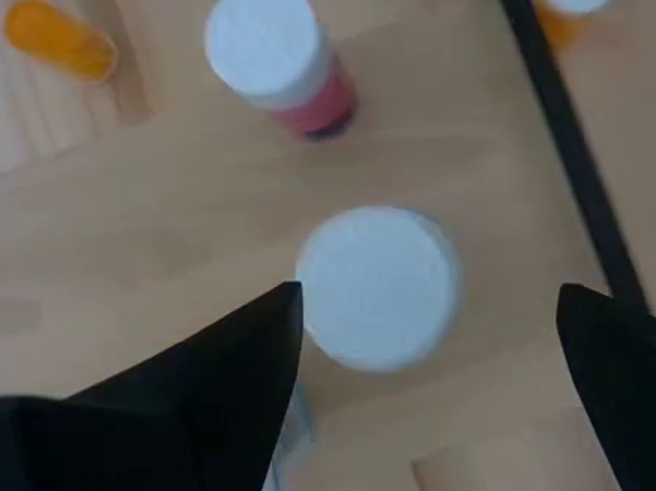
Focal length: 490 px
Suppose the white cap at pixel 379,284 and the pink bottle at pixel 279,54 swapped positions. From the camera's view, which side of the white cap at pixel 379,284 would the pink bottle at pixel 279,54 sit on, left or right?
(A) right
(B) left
(A)
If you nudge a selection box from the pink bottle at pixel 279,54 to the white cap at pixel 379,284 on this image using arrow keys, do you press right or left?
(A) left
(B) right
(B)
